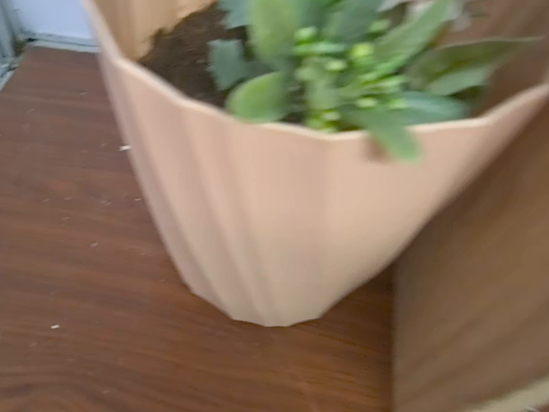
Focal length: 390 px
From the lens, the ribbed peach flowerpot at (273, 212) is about 0.160 metres away.
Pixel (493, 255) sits 0.195 metres from the camera.
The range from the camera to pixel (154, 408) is 0.227 metres.
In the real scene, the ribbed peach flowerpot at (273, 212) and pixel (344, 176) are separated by 0.031 metres, point to point.
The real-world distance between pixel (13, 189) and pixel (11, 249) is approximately 0.062 metres.
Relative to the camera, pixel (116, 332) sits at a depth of 0.251 metres.
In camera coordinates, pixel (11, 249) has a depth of 0.276 metres.
